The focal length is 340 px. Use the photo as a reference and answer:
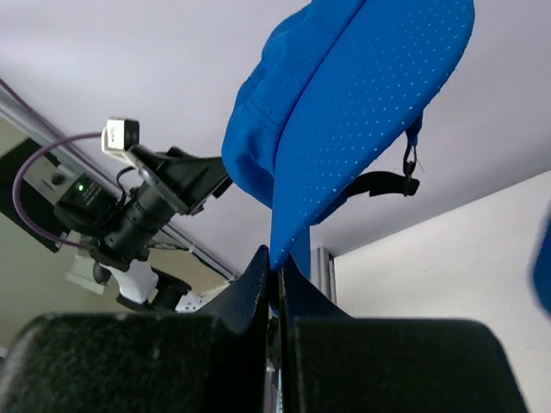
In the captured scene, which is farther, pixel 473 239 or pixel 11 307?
pixel 11 307

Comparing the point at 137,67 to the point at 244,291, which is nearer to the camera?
the point at 244,291

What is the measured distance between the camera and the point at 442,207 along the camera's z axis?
81.3 cm

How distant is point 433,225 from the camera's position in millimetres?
746

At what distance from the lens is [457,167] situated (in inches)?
29.02

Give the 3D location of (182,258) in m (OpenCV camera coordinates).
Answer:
(-0.282, 0.143, 0.974)

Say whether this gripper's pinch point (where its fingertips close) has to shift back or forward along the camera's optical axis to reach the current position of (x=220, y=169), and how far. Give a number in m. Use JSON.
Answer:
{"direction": "forward", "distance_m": 0.242}

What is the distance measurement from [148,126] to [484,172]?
73.6 cm

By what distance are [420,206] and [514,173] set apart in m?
0.21

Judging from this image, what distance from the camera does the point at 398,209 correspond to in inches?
32.51

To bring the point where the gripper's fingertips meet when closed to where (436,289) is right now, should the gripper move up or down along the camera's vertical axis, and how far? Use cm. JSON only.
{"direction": "down", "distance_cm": 13.8}

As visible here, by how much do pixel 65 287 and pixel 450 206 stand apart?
1.49 m

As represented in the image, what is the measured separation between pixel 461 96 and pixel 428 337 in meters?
0.72

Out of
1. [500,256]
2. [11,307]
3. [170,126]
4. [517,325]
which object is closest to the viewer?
[517,325]

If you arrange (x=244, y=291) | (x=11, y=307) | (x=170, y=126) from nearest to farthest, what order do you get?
(x=244, y=291)
(x=170, y=126)
(x=11, y=307)

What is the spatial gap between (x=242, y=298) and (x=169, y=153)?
1.462 ft

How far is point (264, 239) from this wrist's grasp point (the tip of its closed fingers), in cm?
76.9

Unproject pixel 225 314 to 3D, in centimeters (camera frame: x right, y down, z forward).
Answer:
(-1.2, 2.3, 7.4)

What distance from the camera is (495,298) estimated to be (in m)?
0.57

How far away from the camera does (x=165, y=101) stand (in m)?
0.66

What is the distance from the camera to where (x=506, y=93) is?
62.2 centimetres

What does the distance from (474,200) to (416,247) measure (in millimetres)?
180

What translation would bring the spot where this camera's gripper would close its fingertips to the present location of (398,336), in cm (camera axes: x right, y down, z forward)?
(1.3, -0.4, -11.7)

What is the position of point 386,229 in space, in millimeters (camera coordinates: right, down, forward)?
(276, 52, 869)

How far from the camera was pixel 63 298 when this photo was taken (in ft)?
4.66

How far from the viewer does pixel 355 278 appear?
2.595ft

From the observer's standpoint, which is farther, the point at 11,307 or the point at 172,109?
the point at 11,307
